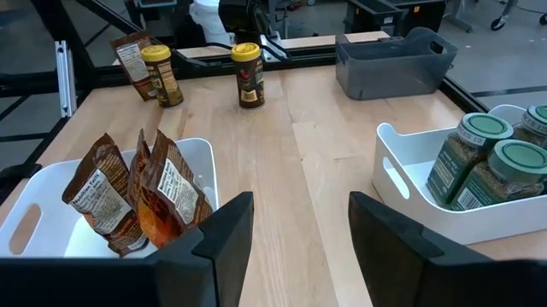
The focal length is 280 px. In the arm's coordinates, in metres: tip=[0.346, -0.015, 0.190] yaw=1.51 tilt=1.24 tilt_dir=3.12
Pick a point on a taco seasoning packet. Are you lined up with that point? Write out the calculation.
Taco seasoning packet: at (173, 197)
Where the gripper would land, going straight down: below the picture
Gap right in the picture ≈ -0.113 m
Gap up in the picture ≈ 0.095 m
Picture right, in the arm's axes = (cos(yaw), sin(yaw)) = (cos(1.51), sin(1.51)) = (0.061, 0.998)
Picture up, in the arm's axes = (-sin(yaw), cos(yaw)) = (-0.998, 0.061)
Move = gap right * picture right + gap up * picture up = -0.113 * (0.061, 0.998) + 0.095 * (-0.998, 0.061) = (-0.102, -0.107) m
New position = tip + move = (0.346, -0.015) + (-0.102, -0.107) = (0.244, -0.122) m
Length of the move = sqrt((-0.102)^2 + (-0.107)^2) = 0.148 m
Lined up (within 0.02 m)? 0.148 >= 0.02, so no
